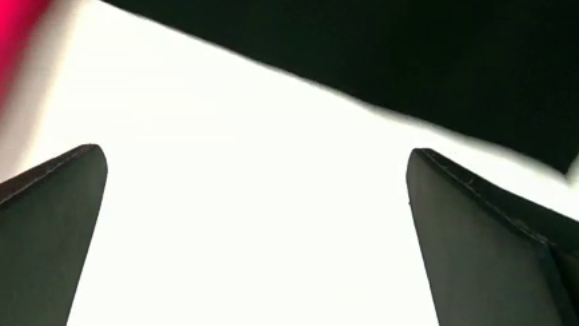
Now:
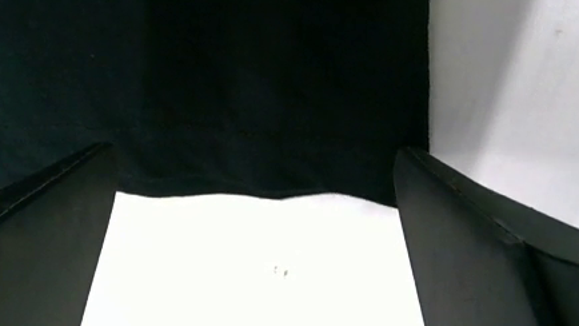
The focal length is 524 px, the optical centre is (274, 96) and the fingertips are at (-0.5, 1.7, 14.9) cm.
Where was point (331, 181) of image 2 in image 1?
[516, 138]
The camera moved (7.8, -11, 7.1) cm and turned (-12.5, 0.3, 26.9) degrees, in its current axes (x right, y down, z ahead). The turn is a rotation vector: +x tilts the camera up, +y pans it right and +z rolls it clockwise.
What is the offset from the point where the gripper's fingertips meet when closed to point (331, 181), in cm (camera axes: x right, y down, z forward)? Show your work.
In image 1: (516, 138)
Lens distortion: small
Without the rotation = (516, 138) rotated by (12.5, -0.3, -26.9) degrees = (486, -90)
Parallax in y = -90 - 181 = -271 px
Pixels from centre = -90 - 96 = -186 px
Depth = (focal length · move down - pixels from centre · move ahead) / parallax = (524 · (-11) - (-186) · 7.1) / (-271) = (-5764 - (-1320.6)) / (-271) = -4443.4 / (-271) = 16.4 cm
Right of the camera = (x - centre x) · depth / focal length = (331 - 274) · 16.4 / 524 = 1.8 cm
Down from the camera = (y - centre y) · depth / focal length = (181 - 96) · 16.4 / 524 = 2.7 cm
Offset = (right, down, depth) - fingertips = (1.8, 2.7, 16.4) - (-0.5, 1.7, 14.9) = (2.3, 1.0, 1.5) cm
Would closing now pinch that exact spot? maybe
